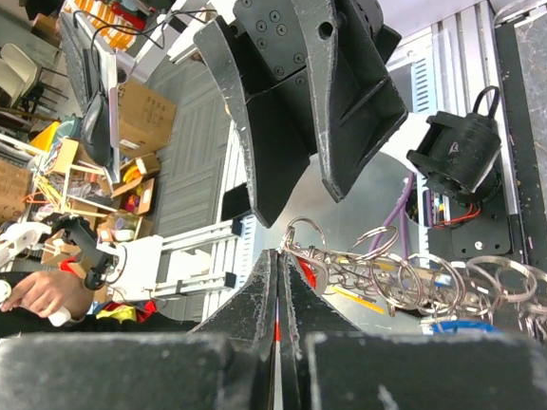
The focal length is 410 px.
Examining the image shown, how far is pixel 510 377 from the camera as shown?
31 mm

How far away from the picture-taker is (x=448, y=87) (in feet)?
2.064

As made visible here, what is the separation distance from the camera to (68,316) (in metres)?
0.901

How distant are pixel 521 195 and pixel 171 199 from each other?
237.5 centimetres

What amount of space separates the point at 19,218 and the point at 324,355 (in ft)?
11.765

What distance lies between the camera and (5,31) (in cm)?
485.2

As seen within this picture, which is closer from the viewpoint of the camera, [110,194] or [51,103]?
[110,194]

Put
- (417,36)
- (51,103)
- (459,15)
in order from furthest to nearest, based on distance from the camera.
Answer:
(51,103), (417,36), (459,15)

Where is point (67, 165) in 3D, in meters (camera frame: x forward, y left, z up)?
(2.904, 1.445, 0.276)

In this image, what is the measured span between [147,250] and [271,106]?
32.00 inches

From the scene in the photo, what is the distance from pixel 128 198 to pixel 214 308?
2.351 meters

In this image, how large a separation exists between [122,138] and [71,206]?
1.937ft

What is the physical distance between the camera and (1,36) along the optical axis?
4.829m

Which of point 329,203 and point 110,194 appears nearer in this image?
point 329,203

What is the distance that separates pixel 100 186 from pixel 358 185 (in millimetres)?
2731

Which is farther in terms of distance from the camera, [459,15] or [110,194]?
[110,194]

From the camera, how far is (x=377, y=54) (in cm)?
20.2

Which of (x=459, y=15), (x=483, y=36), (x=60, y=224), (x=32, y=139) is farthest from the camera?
(x=32, y=139)

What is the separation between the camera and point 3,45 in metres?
4.790

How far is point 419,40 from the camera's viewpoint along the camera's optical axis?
70.1 cm

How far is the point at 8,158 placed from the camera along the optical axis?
3.271 metres

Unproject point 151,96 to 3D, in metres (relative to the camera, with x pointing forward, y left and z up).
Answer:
(2.982, 0.879, 0.784)

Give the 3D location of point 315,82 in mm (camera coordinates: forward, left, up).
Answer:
(187, -19, 56)
